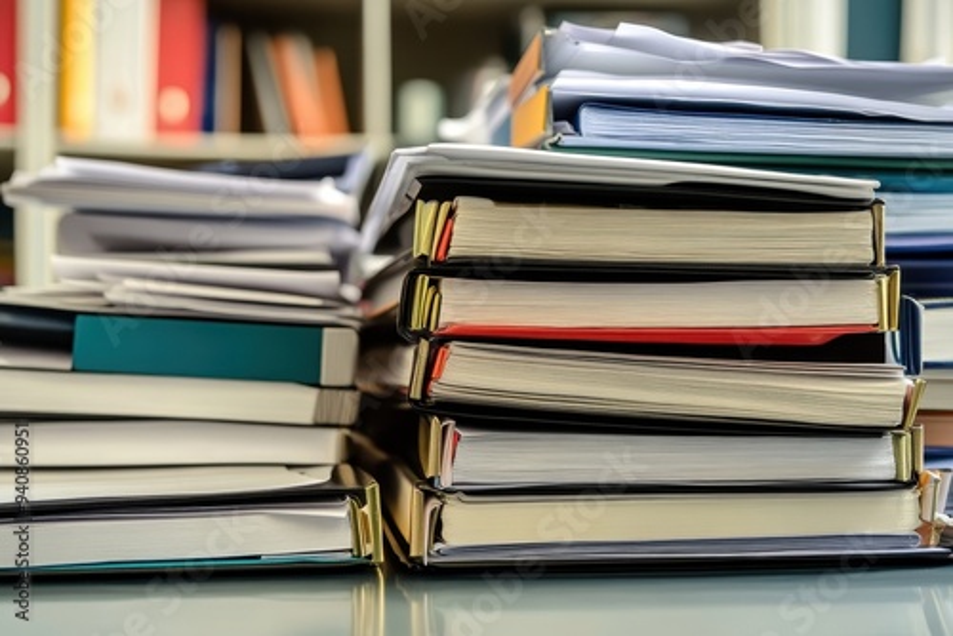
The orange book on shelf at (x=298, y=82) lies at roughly 130.4 in from the camera.
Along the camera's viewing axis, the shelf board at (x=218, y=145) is 125.8 in out.
